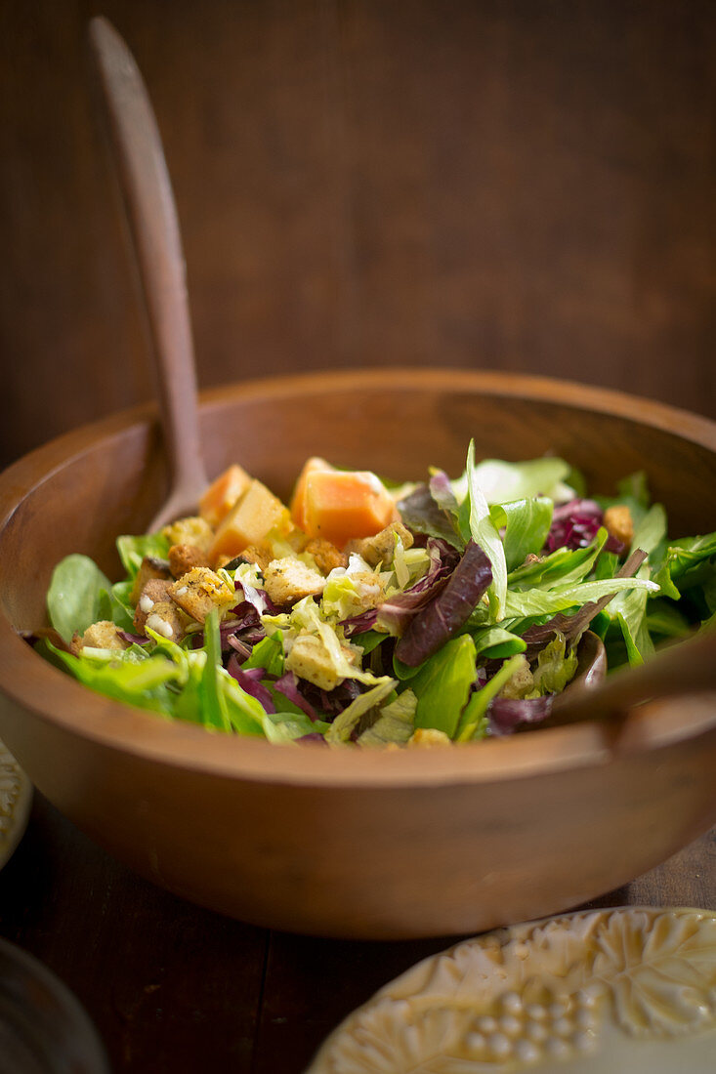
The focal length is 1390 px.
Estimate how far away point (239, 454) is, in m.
0.633
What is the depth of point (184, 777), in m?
0.399
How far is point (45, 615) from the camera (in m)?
0.543
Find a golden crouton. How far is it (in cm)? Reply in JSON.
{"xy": [202, 593], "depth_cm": 50.2}
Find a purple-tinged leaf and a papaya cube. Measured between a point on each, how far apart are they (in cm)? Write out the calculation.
Purple-tinged leaf: at (578, 615), depth ≈ 48.6 cm
Papaya cube: at (346, 505), depth ≈ 53.5 cm
Gap across the image ≈ 9.1 cm
Depth gap = 53.5 - 48.6 = 4.9 cm
Straight-line distance = sqrt(gap across the image^2 + depth gap^2) = sqrt(9.1^2 + 4.9^2) = 10.3 cm
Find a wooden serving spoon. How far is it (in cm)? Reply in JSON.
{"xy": [153, 261], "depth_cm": 59.2}
